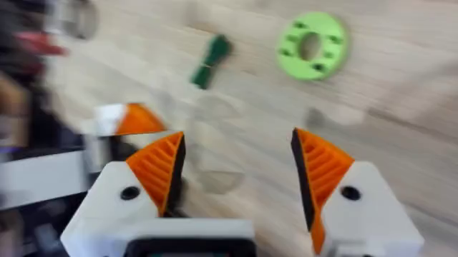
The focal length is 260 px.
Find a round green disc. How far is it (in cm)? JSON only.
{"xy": [317, 22], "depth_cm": 33.9}
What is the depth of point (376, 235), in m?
0.08
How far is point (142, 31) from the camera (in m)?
0.56
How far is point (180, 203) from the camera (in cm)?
55.2
